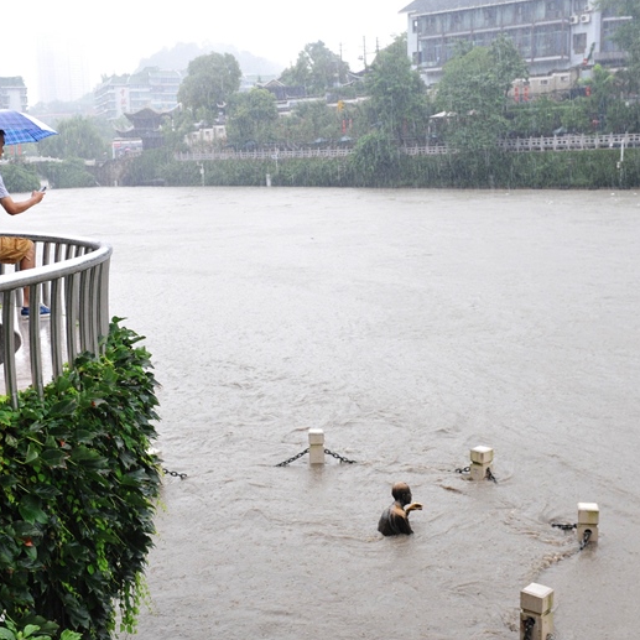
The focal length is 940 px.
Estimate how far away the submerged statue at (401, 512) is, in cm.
576.6
